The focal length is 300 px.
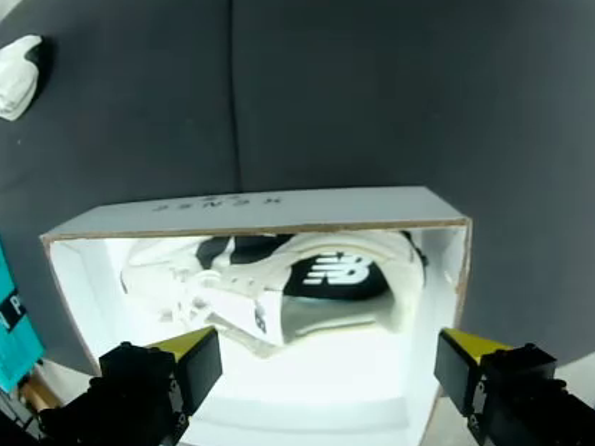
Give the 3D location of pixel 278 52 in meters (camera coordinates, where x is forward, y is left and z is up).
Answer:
(0.243, 0.020, 0.154)

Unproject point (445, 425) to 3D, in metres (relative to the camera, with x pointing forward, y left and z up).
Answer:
(1.420, -0.883, -1.281)

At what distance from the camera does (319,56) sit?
9.48 inches

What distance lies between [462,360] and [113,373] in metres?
0.11

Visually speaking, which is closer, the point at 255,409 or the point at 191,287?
the point at 191,287

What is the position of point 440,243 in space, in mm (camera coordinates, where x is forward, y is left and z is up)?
(213, -109, -16)

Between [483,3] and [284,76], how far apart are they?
0.710ft

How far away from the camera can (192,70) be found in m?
0.26

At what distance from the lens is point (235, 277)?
0.676 feet

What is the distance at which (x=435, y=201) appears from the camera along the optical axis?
0.22m

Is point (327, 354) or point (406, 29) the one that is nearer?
point (406, 29)

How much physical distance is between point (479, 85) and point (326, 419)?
0.43m

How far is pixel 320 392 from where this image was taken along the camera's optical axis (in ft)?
1.16

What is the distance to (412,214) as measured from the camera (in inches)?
7.37

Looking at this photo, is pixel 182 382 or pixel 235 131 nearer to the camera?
pixel 182 382

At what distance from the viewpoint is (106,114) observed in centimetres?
27.9

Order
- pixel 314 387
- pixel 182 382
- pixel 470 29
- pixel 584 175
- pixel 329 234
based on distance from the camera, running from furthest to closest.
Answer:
1. pixel 314 387
2. pixel 584 175
3. pixel 470 29
4. pixel 329 234
5. pixel 182 382

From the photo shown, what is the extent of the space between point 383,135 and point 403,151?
2.3cm

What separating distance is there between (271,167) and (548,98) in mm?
300

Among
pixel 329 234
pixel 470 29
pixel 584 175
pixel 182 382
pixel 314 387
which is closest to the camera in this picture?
pixel 182 382

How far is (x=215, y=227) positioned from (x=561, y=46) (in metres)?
0.39

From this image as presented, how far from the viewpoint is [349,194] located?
253 mm

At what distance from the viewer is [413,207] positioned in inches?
8.03
